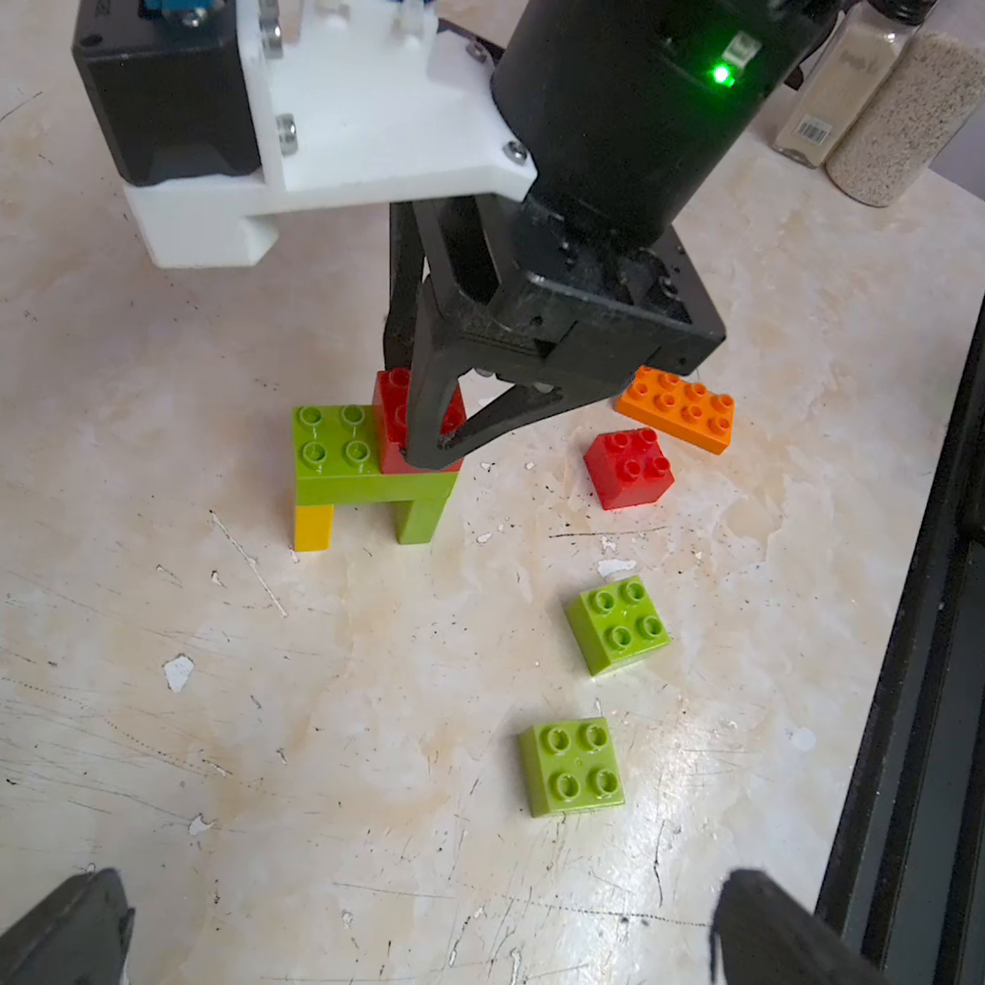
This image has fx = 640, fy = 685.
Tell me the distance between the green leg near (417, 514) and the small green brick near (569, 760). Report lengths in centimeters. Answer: Approximately 11.2 centimeters.
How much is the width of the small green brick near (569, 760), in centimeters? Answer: It measures about 3.6 centimeters.
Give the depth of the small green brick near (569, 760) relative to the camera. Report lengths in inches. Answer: I'd say 9.8 inches.
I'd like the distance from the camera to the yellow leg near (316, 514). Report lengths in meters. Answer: Around 0.265 meters.
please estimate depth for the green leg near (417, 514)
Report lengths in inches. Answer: I'd estimate 10.8 inches.
